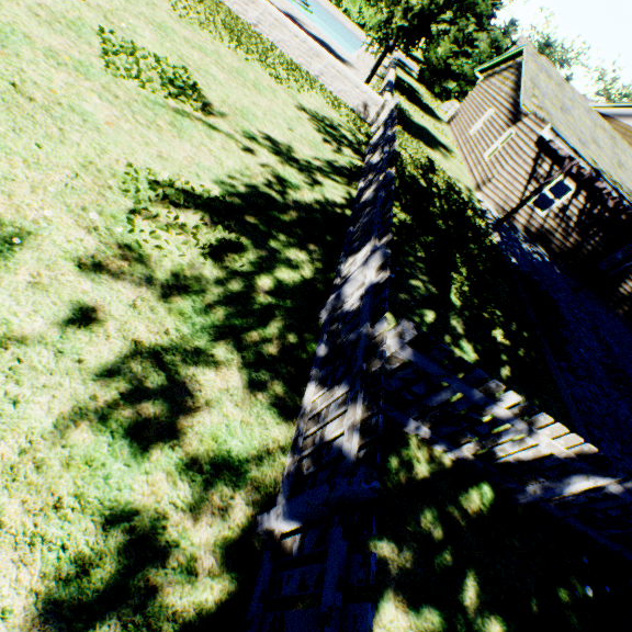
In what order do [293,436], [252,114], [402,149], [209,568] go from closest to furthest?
[209,568] < [293,436] < [252,114] < [402,149]

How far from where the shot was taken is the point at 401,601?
296 cm

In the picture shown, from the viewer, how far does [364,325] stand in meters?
3.09

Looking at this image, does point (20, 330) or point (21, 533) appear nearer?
point (21, 533)

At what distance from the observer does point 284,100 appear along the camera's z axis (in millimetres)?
9001

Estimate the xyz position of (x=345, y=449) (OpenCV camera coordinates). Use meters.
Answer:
(0.18, 0.85, 2.25)

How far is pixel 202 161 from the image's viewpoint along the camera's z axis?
5.18m

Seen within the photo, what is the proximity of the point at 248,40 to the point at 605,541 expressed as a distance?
13568 millimetres

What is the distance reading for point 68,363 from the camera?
2.58 m

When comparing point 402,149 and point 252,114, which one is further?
point 402,149

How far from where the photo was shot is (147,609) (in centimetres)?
206

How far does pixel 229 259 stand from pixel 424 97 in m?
33.3

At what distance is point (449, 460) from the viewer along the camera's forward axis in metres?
4.36

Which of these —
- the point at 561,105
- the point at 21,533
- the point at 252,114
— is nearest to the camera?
the point at 21,533

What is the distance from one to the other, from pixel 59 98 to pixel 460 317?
7.20 meters

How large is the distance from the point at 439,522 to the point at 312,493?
7.35ft

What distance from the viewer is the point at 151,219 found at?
12.8ft

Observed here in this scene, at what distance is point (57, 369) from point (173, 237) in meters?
1.94

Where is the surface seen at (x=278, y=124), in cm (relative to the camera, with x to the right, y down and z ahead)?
(-85, -426, 776)

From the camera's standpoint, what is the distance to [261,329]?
387cm

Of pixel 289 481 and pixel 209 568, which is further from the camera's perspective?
pixel 289 481

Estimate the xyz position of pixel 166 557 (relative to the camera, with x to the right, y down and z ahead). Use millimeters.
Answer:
(-966, 1557, 2245)

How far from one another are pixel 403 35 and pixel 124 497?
14.8m
